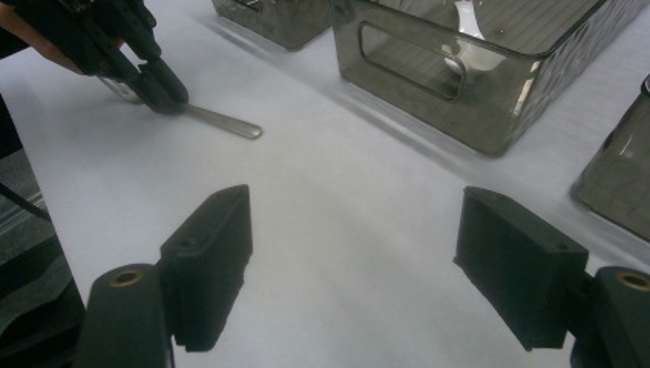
Distance of the spot at pixel x=440, y=144 from the lens? Round it.
about 23 cm
How far does the camera sit from the spot at pixel x=324, y=348? Round it.
about 17 cm
Taking depth into account, what's the distance between the spot at pixel x=324, y=348 and the spot at pixel x=440, y=144? Round it.
about 15 cm
the depth at the spot at pixel x=456, y=109? Round it.
about 21 cm
What's the z-distance of the spot at pixel x=577, y=59 from the camera? Round it.
about 21 cm
